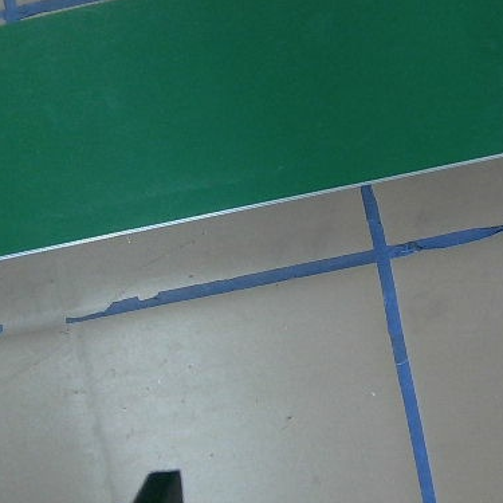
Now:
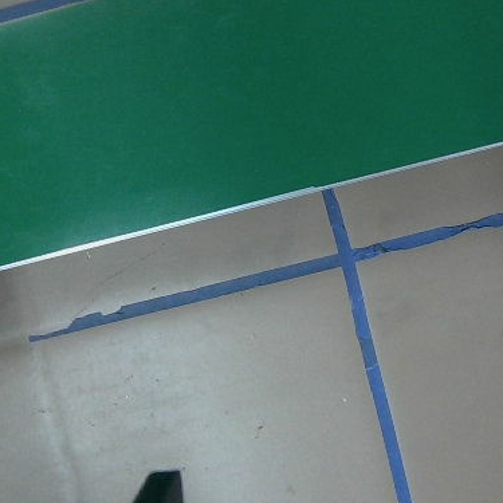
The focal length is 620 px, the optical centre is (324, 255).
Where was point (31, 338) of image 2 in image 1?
[68, 320]
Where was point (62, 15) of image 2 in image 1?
[120, 4]
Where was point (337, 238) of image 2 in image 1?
[373, 234]
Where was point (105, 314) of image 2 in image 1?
[142, 299]
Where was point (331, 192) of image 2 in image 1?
[370, 189]
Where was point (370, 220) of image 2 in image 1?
[406, 218]
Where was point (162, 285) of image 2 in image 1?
[200, 273]
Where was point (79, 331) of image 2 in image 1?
[116, 315]
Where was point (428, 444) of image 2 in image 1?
[454, 442]
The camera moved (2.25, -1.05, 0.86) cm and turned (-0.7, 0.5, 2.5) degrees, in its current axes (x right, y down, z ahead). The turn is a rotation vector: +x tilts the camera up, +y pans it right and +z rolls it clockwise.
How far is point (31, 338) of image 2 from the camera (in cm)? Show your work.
Same point in image 1: (68, 320)
Lens distortion: small
Corrected for the turn = (68, 320) rotated by (0.7, -0.5, -2.5) degrees = (65, 324)
Parallax in x = 65 - 31 = 34 px
Pixels from centre = 65 - 324 = -259 px
Depth = (focal length * move right - pixels from centre * move ahead) / parallax = (620 * 2.25 - (-259) * 0.86) / 34 = (1395 - (-222.74)) / 34 = 1617.74 / 34 = 47.6 cm
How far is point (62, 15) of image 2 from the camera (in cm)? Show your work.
Same point in image 1: (120, 4)
Lens distortion: small
Corrected for the turn = (120, 4) rotated by (0.7, -0.5, -2.5) degrees = (102, 4)
Parallax in x = 102 - 62 = 40 px
Pixels from centre = 102 - 324 = -222 px
Depth = (focal length * move right - pixels from centre * move ahead) / parallax = (620 * 2.25 - (-222) * 0.86) / 40 = (1395 - (-190.92)) / 40 = 1585.92 / 40 = 39.6 cm
